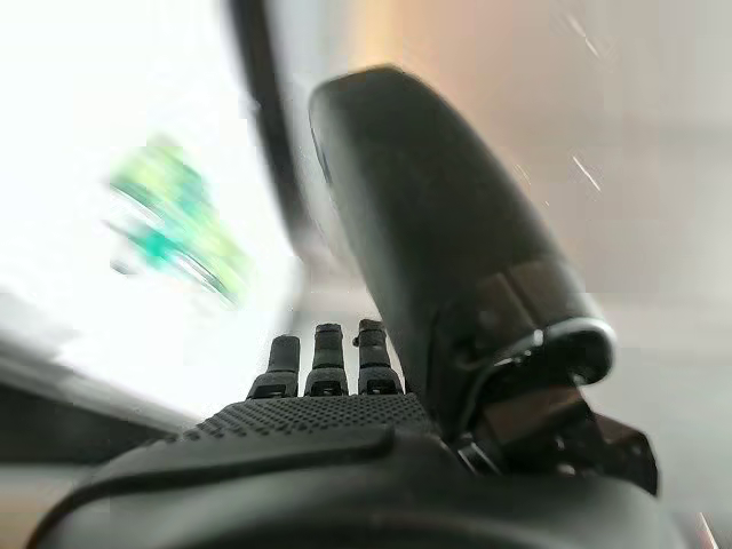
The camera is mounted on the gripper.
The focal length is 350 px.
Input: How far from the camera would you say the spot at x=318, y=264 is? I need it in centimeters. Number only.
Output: 73
